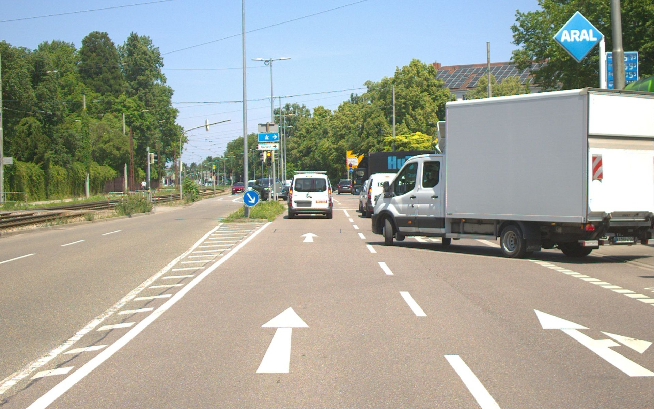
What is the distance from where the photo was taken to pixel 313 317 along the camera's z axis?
1334 centimetres

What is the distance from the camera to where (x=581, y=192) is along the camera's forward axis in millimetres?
22557

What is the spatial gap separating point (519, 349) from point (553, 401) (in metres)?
2.56

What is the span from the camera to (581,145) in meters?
22.5

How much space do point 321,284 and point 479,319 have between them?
472 centimetres

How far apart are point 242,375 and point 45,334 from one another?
134 inches

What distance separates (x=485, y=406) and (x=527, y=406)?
0.99 ft

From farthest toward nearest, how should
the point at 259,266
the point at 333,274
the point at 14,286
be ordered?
the point at 259,266 > the point at 333,274 > the point at 14,286

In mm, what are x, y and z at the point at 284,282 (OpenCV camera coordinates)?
(-607, 1236, 17808)

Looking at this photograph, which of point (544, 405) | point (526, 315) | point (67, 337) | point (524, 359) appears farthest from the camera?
point (526, 315)

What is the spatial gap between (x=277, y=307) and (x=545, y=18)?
68.8m

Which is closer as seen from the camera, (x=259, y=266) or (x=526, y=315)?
(x=526, y=315)

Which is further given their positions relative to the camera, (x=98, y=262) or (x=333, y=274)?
(x=98, y=262)

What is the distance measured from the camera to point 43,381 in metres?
9.00

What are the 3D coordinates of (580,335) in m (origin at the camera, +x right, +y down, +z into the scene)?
(2.60, 1.36, 11.87)

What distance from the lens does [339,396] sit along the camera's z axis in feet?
27.3

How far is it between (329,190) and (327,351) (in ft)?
114

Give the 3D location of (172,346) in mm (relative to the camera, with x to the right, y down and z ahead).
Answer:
(-1441, 1368, 11020)

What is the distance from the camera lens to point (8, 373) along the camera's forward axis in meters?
9.38

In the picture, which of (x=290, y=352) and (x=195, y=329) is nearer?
(x=290, y=352)

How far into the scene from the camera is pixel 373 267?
20.6m

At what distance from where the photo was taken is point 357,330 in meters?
12.1

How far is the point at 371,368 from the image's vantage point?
9.59 metres
